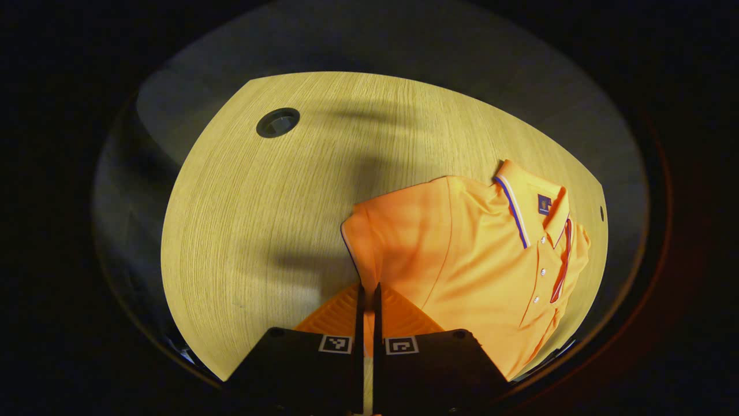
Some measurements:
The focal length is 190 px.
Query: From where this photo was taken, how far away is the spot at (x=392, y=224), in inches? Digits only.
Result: 6.1
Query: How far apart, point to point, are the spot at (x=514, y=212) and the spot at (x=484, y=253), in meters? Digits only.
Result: 0.071
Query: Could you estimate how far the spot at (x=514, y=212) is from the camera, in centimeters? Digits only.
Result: 16.4
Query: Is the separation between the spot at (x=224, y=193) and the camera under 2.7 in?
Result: Nope
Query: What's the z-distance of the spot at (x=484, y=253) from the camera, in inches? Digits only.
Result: 6.0
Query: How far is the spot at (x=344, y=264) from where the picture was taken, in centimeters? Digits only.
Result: 14.4
